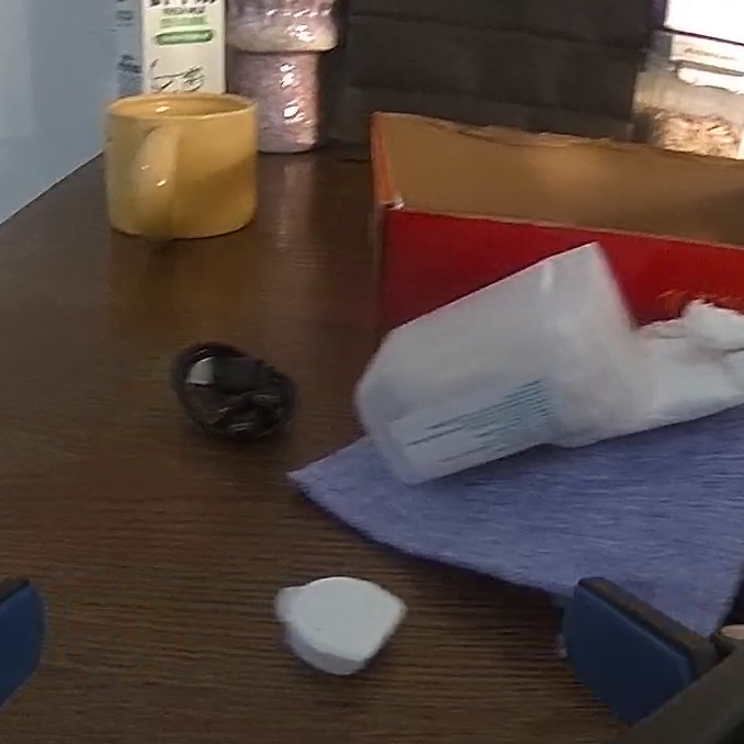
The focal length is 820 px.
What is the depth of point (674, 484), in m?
0.214
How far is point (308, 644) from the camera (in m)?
0.194
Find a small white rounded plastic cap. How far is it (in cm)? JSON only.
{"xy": [338, 623], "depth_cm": 20.0}
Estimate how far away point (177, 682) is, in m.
0.194
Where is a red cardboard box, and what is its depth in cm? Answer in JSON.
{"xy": [465, 188], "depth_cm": 52.3}
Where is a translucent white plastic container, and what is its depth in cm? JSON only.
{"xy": [539, 357], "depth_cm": 22.8}
